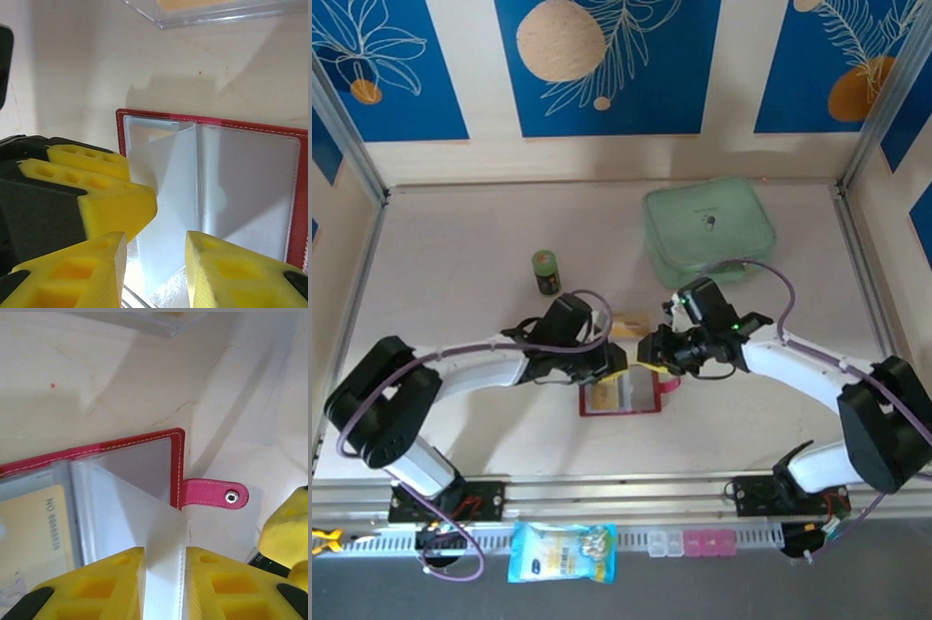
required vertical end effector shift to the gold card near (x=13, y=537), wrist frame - up: 8 mm
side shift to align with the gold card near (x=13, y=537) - left: 56 mm
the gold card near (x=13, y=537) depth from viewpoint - 92 mm
